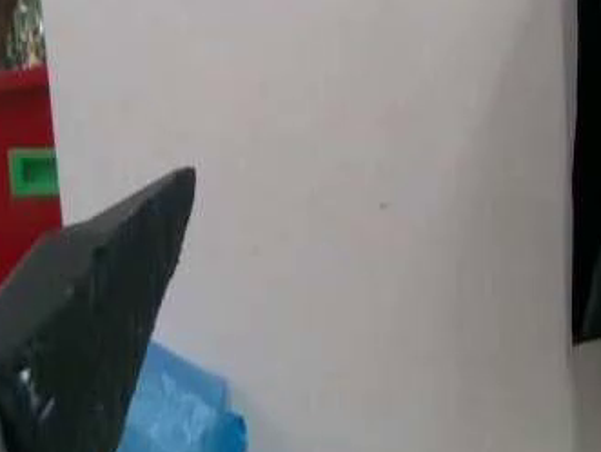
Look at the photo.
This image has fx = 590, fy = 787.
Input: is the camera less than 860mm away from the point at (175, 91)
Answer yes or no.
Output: yes
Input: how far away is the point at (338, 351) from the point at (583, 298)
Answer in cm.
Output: 20.1
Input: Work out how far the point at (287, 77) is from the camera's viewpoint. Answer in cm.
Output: 46.7
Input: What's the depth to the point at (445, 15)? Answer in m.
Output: 0.440
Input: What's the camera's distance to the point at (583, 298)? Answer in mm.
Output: 431
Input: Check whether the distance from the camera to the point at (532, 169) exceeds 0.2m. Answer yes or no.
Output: yes
